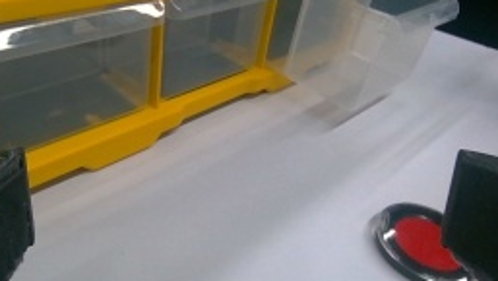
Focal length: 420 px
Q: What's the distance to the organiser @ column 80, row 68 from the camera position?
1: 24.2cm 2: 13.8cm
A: 1
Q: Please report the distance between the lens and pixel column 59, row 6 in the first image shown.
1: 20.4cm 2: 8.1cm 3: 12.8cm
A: 1
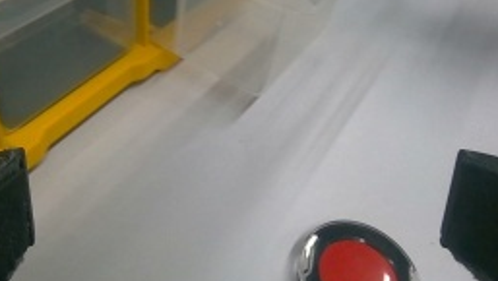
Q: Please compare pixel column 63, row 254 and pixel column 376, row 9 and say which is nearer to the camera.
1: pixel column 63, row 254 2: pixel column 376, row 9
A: 1
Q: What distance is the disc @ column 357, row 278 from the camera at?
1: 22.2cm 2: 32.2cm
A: 1
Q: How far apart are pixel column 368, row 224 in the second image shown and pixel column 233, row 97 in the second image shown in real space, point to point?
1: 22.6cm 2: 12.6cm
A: 2
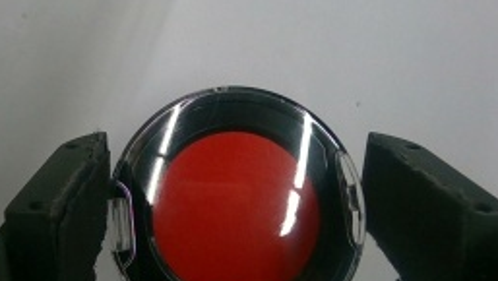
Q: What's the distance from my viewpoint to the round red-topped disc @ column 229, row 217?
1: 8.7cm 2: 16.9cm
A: 1
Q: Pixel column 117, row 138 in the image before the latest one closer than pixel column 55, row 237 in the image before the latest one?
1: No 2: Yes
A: 1
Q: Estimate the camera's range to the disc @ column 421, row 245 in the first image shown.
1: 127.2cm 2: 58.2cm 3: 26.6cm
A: 3
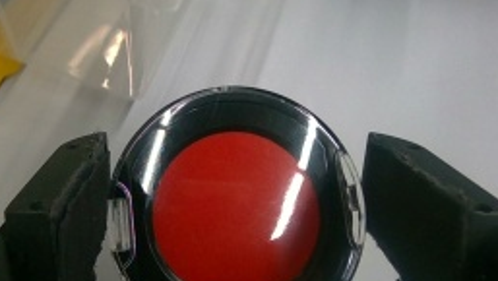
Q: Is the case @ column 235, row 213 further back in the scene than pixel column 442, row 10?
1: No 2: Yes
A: 1
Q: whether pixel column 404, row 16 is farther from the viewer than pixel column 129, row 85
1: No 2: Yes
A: 2
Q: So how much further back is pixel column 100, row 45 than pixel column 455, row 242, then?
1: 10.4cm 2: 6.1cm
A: 1
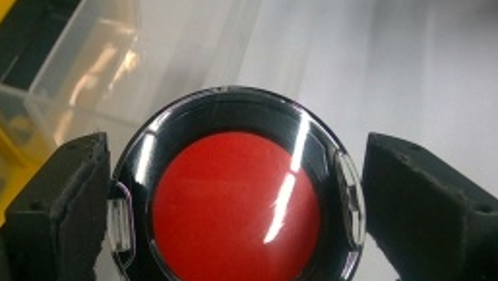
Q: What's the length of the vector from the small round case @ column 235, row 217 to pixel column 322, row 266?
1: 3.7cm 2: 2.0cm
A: 2
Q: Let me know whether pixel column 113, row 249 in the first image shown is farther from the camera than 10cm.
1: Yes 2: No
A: 1
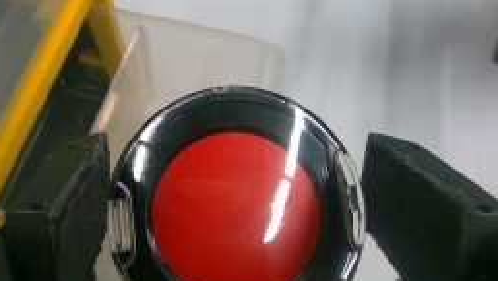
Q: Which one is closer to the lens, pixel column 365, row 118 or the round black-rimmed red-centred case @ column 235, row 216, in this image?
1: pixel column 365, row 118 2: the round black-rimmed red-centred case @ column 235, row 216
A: 2
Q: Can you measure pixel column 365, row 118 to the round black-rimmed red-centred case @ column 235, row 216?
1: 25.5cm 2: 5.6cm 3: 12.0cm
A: 1
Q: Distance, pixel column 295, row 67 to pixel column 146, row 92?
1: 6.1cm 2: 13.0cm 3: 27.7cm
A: 2
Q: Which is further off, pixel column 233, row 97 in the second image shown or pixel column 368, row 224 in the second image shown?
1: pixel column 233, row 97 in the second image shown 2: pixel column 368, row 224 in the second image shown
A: 1
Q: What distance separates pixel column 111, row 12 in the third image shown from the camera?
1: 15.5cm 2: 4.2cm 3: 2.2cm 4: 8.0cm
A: 1
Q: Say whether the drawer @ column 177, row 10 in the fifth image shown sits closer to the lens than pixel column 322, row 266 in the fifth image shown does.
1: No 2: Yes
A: 1
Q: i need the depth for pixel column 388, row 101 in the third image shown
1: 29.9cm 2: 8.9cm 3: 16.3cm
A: 3
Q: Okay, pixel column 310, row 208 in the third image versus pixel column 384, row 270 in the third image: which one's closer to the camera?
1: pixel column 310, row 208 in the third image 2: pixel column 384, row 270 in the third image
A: 1
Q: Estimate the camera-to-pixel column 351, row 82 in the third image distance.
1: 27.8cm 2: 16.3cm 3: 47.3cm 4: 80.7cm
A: 2
